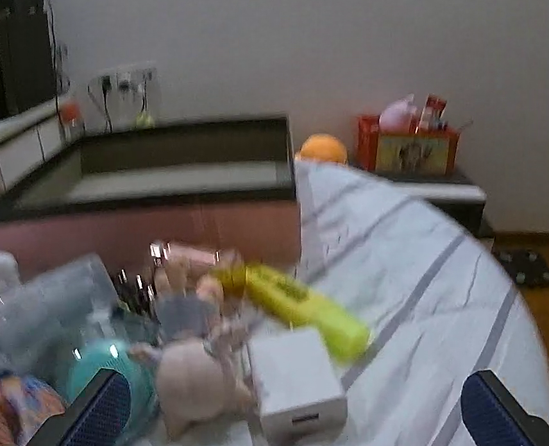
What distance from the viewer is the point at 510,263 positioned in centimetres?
141.4

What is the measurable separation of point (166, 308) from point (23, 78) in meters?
1.315

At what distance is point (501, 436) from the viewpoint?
0.076 m

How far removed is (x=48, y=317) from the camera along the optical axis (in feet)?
0.592

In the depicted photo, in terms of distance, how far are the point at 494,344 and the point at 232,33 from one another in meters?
1.311

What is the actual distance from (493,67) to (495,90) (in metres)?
0.093

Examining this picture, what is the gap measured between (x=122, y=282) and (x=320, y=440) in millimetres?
169

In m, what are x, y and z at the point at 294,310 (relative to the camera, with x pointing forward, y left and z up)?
(0.221, -0.011, -0.050)

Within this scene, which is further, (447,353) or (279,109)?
(279,109)

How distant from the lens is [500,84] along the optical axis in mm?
1276

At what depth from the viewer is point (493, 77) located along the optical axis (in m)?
1.269

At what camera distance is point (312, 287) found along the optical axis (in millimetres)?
257

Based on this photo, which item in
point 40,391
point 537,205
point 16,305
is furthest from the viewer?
point 537,205

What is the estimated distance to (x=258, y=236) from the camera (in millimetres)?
275

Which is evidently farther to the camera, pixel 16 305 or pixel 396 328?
pixel 396 328

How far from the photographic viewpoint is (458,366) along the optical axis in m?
0.186

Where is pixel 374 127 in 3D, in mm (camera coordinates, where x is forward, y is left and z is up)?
(1264, -327, 323)

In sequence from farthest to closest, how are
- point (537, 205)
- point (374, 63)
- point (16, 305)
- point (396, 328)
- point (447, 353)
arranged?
point (537, 205), point (374, 63), point (396, 328), point (447, 353), point (16, 305)

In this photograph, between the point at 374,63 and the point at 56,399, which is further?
the point at 374,63

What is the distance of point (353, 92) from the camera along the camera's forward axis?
1.337 meters

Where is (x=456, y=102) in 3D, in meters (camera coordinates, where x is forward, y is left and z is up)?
(1.326, -0.672, 0.467)

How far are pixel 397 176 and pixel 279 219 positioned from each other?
1.047 m

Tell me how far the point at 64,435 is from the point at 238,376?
0.366 ft
